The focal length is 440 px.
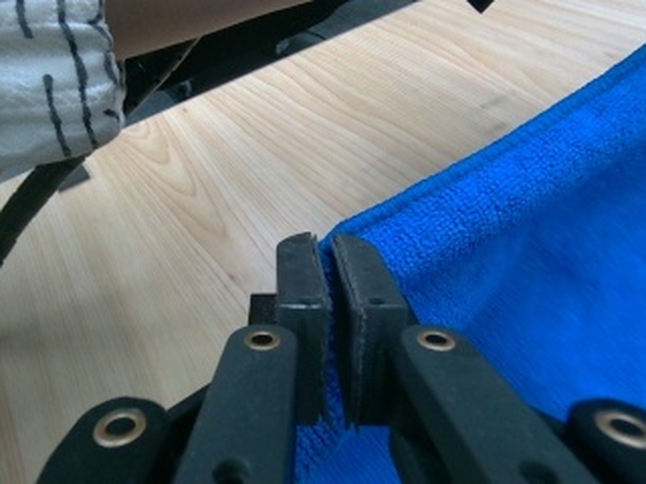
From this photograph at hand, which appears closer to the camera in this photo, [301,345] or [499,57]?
[301,345]

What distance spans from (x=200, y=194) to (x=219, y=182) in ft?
0.045

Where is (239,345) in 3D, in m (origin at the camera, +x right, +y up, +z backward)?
(-0.013, -0.016, -0.068)

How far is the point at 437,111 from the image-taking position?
287 mm

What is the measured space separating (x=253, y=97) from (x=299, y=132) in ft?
0.189

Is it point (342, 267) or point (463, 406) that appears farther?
point (342, 267)

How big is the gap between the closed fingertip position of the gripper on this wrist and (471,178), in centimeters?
4.6

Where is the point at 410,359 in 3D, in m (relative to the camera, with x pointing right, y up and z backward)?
(0.013, -0.017, -0.066)

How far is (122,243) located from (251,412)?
20.2 centimetres

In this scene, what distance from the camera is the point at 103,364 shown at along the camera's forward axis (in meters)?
0.182

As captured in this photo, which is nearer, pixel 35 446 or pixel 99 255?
pixel 35 446

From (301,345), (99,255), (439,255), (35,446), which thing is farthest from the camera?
(99,255)

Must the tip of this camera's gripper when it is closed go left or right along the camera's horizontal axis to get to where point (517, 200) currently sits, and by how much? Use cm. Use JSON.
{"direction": "right", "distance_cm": 5.1}

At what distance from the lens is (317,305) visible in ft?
0.253

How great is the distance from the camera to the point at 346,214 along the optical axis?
23.2 centimetres

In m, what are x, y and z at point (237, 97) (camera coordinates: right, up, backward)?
(-0.063, 0.105, -0.316)

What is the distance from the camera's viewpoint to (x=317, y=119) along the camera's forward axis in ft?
0.954

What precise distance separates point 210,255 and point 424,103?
6.85 inches

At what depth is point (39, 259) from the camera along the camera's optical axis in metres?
0.224

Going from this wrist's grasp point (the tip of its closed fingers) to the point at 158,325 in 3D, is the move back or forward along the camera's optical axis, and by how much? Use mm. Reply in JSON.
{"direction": "forward", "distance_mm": 81}

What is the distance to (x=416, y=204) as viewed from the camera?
0.374ft

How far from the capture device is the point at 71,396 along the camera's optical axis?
173mm

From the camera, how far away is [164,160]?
0.273 meters

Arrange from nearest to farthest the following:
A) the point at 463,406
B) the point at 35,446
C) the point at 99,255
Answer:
the point at 463,406 → the point at 35,446 → the point at 99,255

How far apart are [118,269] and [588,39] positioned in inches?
14.06

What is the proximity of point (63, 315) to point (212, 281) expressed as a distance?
0.074m

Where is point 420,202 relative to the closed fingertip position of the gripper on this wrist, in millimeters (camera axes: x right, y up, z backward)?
(26, 16, -1)
